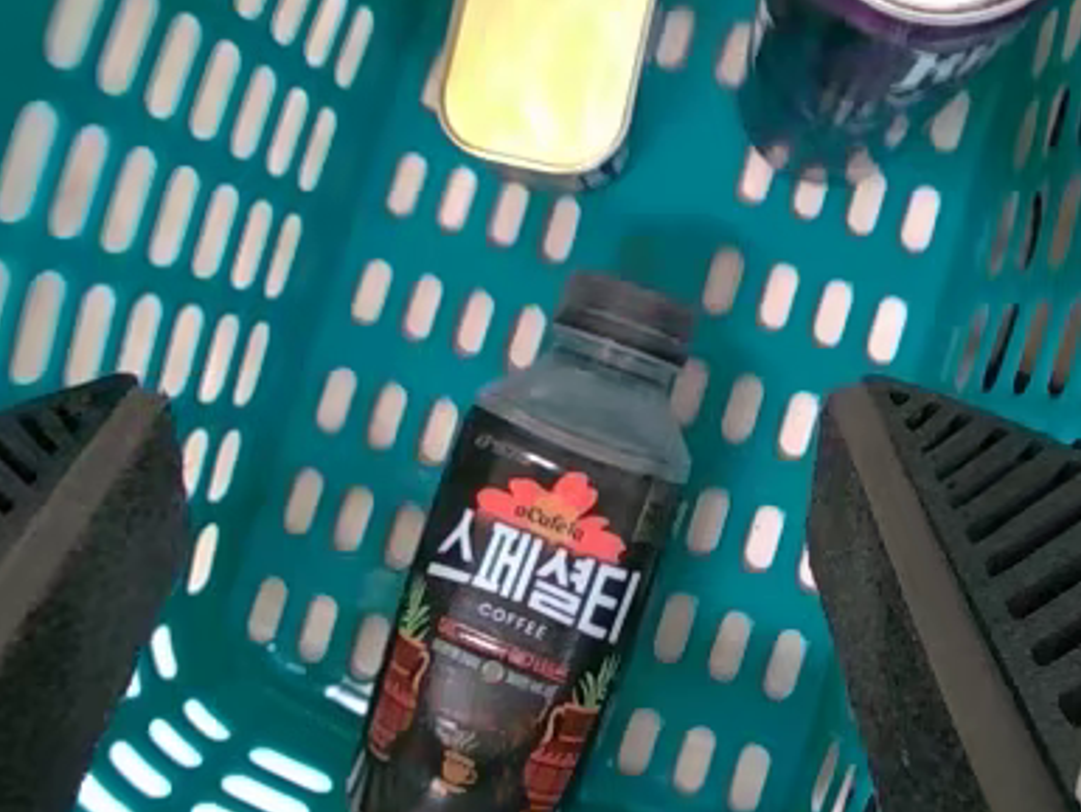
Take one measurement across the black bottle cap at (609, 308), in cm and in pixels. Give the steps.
Real size ≈ 3.7 cm
Edge pixels: (565, 293), (690, 336)
Size in the image = √((690 - 565)² + (336 - 293)²) = 132 px
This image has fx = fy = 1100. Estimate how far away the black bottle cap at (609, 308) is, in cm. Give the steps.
Depth = focal length × real size / size in the image = 1100 × 3.7 / 132 = 30.8 cm
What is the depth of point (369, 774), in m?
0.29
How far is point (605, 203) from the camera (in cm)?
36.0
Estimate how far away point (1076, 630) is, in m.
0.08
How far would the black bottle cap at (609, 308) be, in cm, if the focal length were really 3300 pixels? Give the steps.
Depth = focal length × real size / size in the image = 3300 × 3.7 / 132 = 92.5 cm
